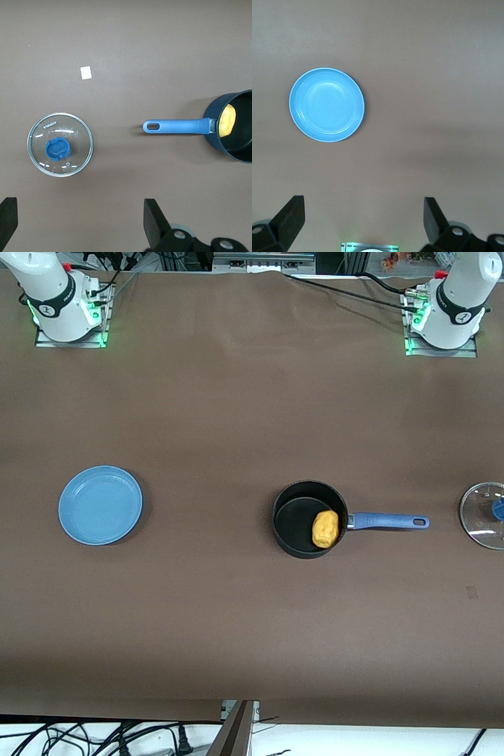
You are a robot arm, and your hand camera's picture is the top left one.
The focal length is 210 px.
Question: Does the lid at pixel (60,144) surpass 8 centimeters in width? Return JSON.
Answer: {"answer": true}

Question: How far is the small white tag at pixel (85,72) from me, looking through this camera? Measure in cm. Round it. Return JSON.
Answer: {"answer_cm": 55}

